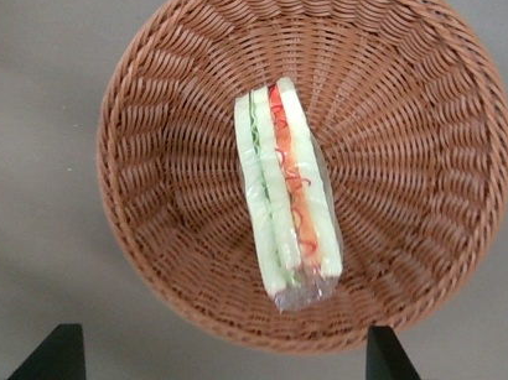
Prompt: Need to align with the sandwich: what's my horizontal and vertical correction? Measure in cm.
Response: right 2.7 and up 1.8

Prompt: Should the end effector go left or right so it's aligned with the round reddish-brown wicker basket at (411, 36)?
Response: right

Prompt: End effector frame, image vertical: up or down toward the round reddish-brown wicker basket?
Response: up

